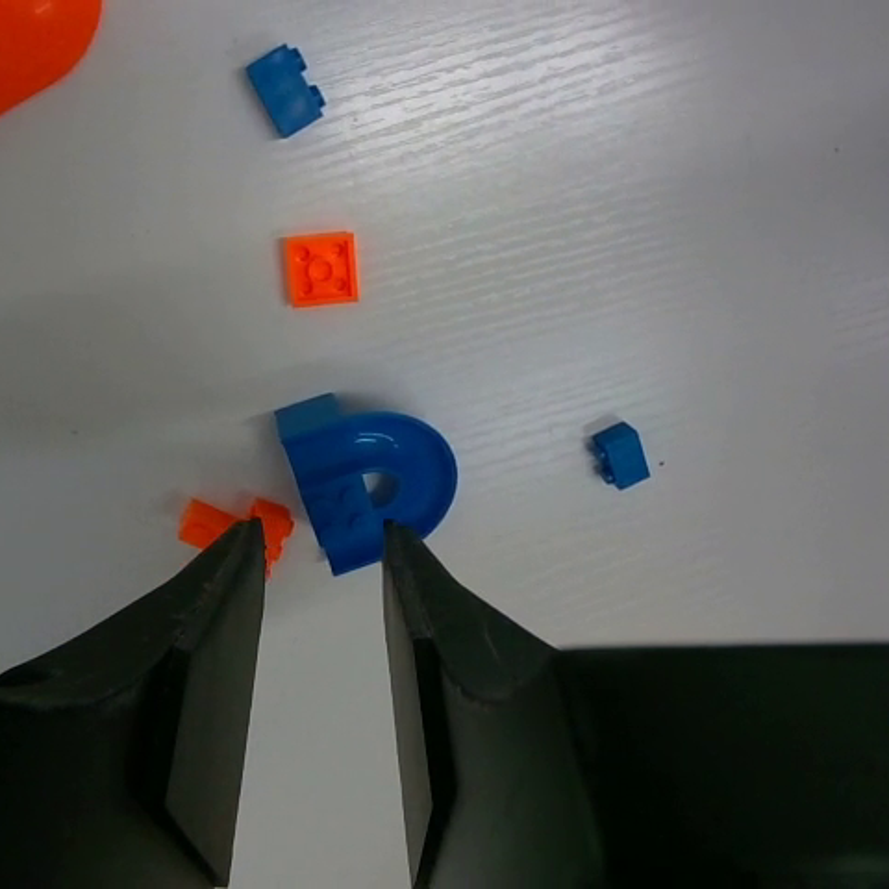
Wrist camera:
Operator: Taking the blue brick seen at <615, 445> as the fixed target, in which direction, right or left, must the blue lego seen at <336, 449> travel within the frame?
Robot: Right
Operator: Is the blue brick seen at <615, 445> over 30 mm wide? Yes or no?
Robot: No
